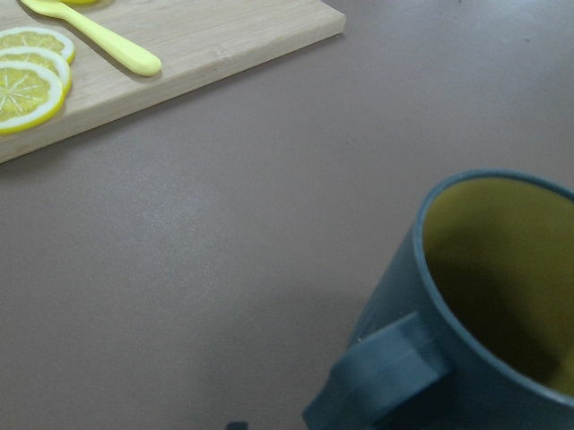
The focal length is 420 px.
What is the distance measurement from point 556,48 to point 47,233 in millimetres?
519

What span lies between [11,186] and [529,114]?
1.280ft

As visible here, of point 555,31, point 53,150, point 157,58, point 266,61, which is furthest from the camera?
point 555,31

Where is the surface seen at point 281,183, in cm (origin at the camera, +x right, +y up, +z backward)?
(-0.4, 2.2, -26.2)

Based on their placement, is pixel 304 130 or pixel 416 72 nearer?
pixel 304 130

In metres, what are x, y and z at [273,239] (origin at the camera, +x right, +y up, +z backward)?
(-0.008, -0.012, -0.234)

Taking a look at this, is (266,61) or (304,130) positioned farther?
(266,61)

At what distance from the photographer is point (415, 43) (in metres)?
0.408

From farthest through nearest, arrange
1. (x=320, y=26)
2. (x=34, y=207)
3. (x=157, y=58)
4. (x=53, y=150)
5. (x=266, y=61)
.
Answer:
(x=320, y=26)
(x=266, y=61)
(x=157, y=58)
(x=53, y=150)
(x=34, y=207)

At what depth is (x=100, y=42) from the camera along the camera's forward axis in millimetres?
289

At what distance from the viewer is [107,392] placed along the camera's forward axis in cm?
17.2

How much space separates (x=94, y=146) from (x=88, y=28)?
101mm

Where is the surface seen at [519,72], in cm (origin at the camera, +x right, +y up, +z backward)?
(22.7, 14.2, -40.6)

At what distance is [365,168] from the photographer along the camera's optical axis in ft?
0.926

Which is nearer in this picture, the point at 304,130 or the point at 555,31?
the point at 304,130

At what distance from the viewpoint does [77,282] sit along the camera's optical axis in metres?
0.200

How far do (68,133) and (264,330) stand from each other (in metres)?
0.170

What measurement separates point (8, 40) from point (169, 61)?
4.14 inches

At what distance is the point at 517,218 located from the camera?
6.18 inches

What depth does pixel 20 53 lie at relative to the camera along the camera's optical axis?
26.3 cm

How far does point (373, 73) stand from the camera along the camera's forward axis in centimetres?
36.1

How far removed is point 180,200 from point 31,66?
126 millimetres

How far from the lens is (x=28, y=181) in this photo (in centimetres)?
23.3
